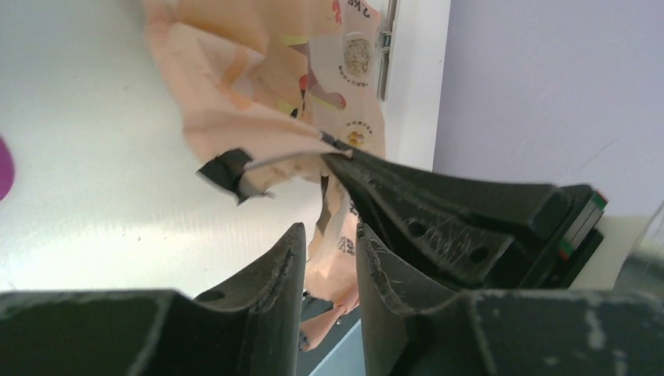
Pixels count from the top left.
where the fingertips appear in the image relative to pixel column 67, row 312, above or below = above
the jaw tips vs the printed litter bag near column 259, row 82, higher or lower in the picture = lower
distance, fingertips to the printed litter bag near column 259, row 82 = 125 mm
